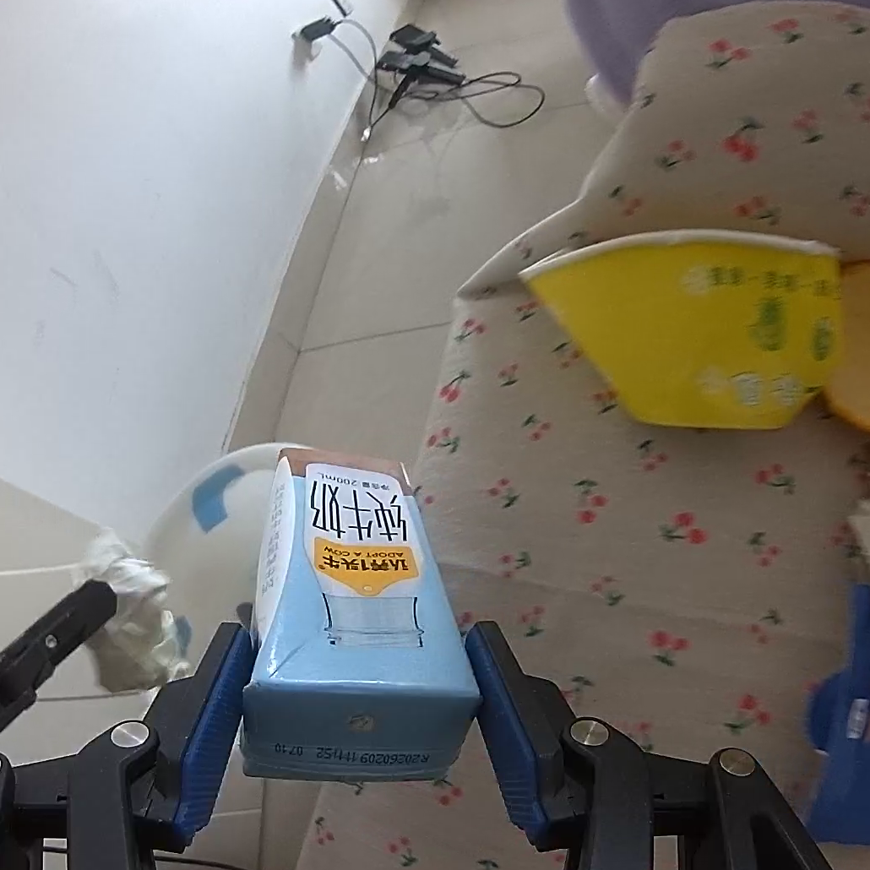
### Suppose I mirror this picture across its horizontal axis. Would the white tissue then appear on the right or left?
left

### Of the two sideways gaps around the white tissue, is the gap to the left border the larger one?
no

